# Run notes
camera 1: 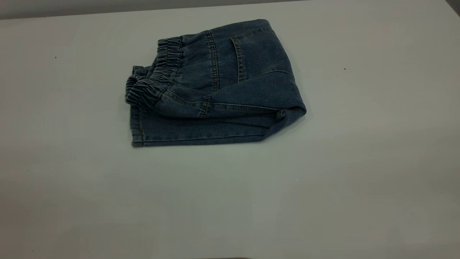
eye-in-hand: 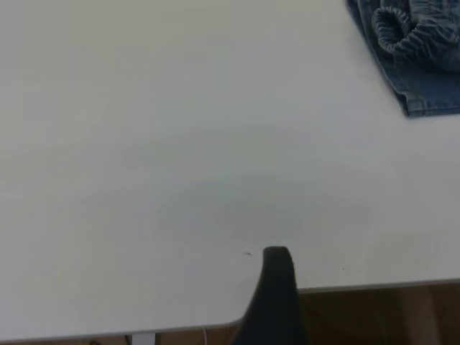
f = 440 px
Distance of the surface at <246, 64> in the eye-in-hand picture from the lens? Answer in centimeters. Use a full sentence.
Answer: The z-distance from the camera to the surface at <246, 64> in the eye-in-hand picture is 44.9 cm.
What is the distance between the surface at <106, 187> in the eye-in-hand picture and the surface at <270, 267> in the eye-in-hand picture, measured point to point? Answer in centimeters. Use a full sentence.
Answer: The straight-line distance between the surface at <106, 187> in the eye-in-hand picture and the surface at <270, 267> in the eye-in-hand picture is 32.0 cm.
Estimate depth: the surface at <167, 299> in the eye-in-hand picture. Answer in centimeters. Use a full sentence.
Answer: By my estimate, the surface at <167, 299> in the eye-in-hand picture is 36.2 cm from the camera.
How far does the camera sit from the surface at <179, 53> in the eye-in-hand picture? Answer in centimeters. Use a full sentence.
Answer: The distance from the camera to the surface at <179, 53> in the eye-in-hand picture comes out to 45.3 cm.
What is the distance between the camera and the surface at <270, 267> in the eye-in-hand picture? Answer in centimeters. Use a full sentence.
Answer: The surface at <270, 267> in the eye-in-hand picture sits 11.1 cm from the camera.
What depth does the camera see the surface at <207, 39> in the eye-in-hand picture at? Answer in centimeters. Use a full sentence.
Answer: The distance between the lens and the surface at <207, 39> in the eye-in-hand picture is 45.9 cm.
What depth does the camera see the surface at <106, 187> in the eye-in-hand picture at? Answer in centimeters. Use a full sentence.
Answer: Along the camera's viewing axis, the surface at <106, 187> in the eye-in-hand picture is 40.5 cm out.
